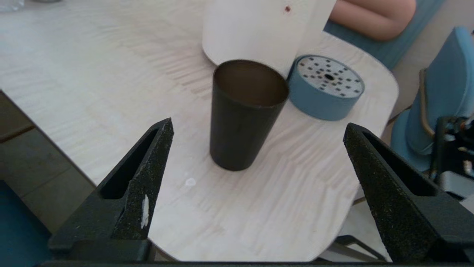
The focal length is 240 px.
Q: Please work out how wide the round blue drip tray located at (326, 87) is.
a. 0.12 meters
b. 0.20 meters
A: a. 0.12 meters
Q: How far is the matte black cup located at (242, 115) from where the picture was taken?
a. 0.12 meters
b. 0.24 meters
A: b. 0.24 meters
